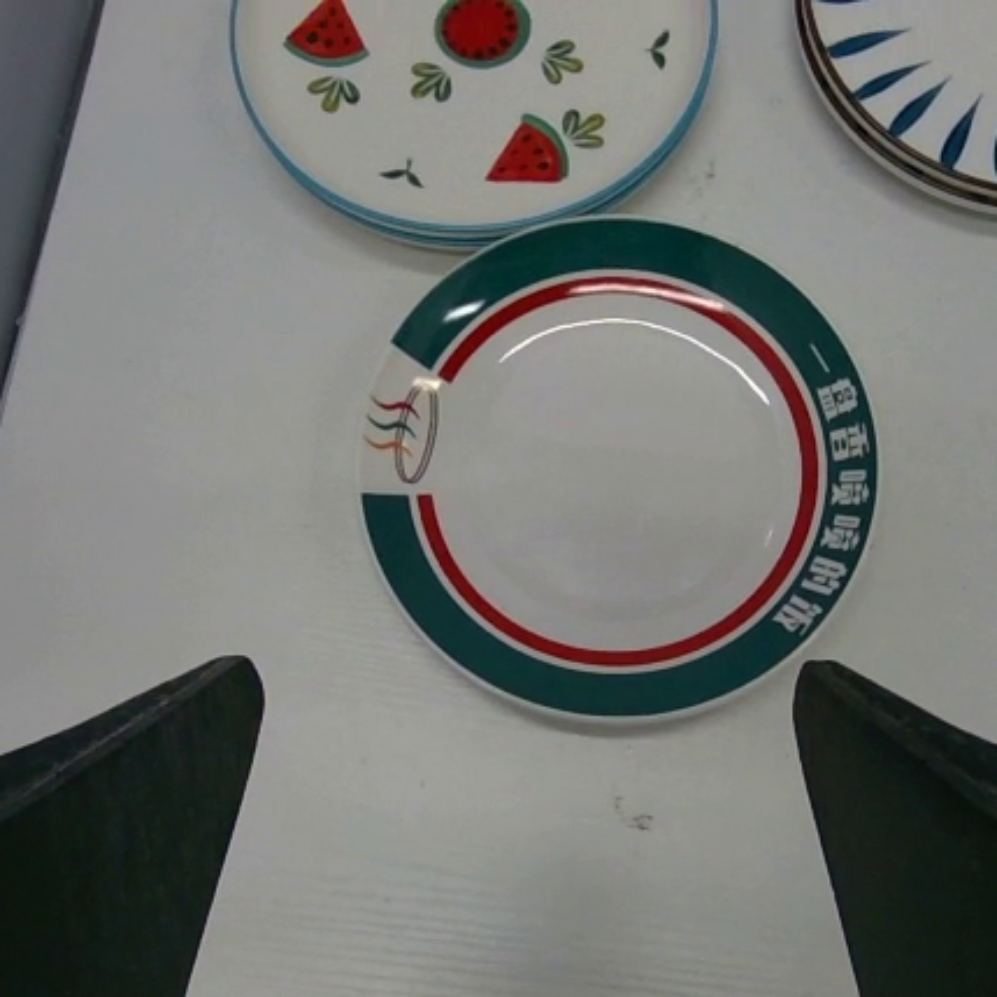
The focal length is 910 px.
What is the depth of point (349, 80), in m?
0.386
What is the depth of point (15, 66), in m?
0.411
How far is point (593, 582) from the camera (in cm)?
35.9
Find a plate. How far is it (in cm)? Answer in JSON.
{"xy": [619, 447], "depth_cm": 36.7}
